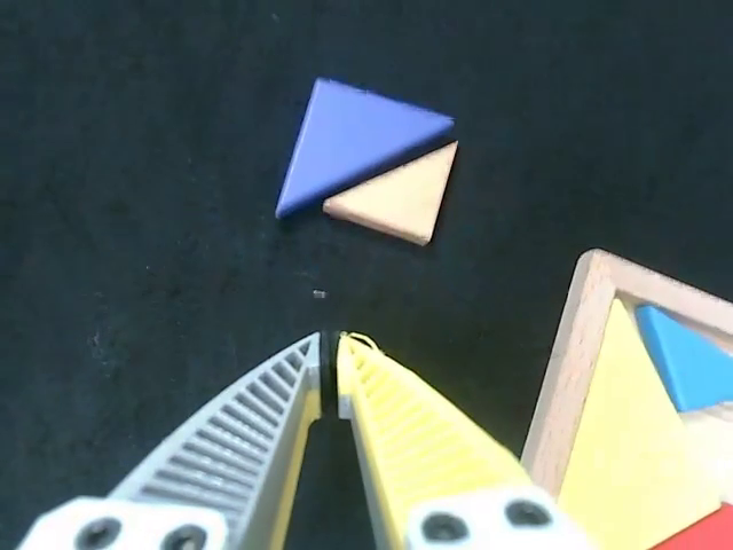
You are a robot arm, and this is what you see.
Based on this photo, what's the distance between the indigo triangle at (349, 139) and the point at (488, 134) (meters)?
Close to 0.051 m.
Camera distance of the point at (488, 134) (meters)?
The camera is 0.184 m from the point at (488, 134).
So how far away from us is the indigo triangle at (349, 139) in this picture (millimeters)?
Approximately 170 mm.
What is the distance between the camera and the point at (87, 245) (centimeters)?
Looks like 15.9 cm.
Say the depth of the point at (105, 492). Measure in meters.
Somewhere near 0.147 m.
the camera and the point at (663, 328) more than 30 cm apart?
No
